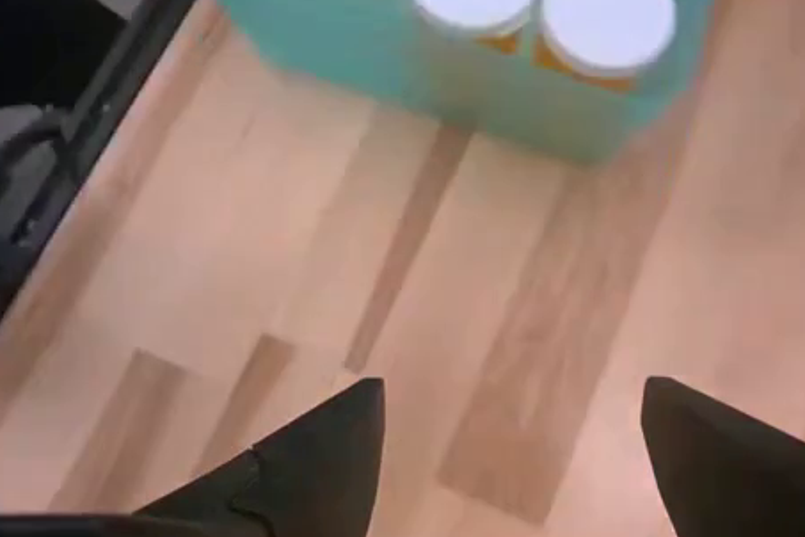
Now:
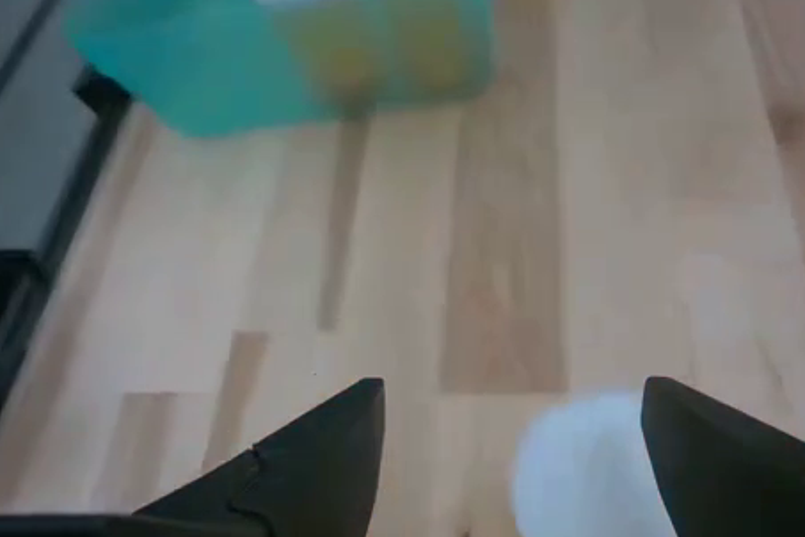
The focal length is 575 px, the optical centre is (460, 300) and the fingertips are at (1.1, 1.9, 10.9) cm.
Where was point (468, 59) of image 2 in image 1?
[597, 142]
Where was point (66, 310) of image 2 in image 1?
[88, 221]
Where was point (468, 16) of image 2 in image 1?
[619, 123]
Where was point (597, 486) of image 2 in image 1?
out of view
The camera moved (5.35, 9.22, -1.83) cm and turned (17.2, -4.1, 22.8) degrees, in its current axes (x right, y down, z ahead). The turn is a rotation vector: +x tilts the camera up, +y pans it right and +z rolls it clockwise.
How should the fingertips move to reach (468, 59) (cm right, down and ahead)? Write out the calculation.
Match in image 1: (597, 142)
Lens distortion: small
With the camera's turn undone = (597, 142) rotated by (-17.2, 4.1, -22.8) degrees = (596, 266)
Disparity in y = 266 - 59 = 207 px
Pixels from centre = 266 - 300 = -34 px
Depth = (focal length · move down - pixels from centre · move ahead) / disparity = (575 · 9.22 - (-34) · (-1.83)) / 207 = (5301.5 - 62.22) / 207 = 5239.28 / 207 = 25.3 cm
Right of the camera = (x - centre x) · depth / focal length = (468 - 460) · 25.3 / 575 = 0.4 cm
Down from the camera = (y - centre y) · depth / focal length = (59 - 300) · 25.3 / 575 = -10.6 cm
From the fingertips = (right, down, depth) - fingertips = (0.4, -10.6, 25.3) - (1.1, 1.9, 10.9) = (-0.7, -12.5, 14.4) cm
Would the fingertips close on that exact spot? no
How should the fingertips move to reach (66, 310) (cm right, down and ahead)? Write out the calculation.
Match in image 1: (88, 221)
Lens distortion: small
With the camera's turn undone = (88, 221) rotated by (-17.2, 4.1, -22.8) degrees = (162, 533)
Disparity in y = 533 - 310 = 223 px
Pixels from centre = 533 - 300 = 233 px
Depth = (focal length · move down - pixels from centre · move ahead) / disparity = (575 · 9.22 - 233 · (-1.83)) / 223 = (5301.5 - (-426.39)) / 223 = 5727.89 / 223 = 25.7 cm
Right of the camera ≈ -17.8 cm
Down from the camera ≈ 0.5 cm
From the fingertips = (right, down, depth) - fingertips = (-17.8, 0.5, 25.7) - (1.1, 1.9, 10.9) = (-18.9, -1.4, 14.8) cm
Would the fingertips close on that exact spot? no
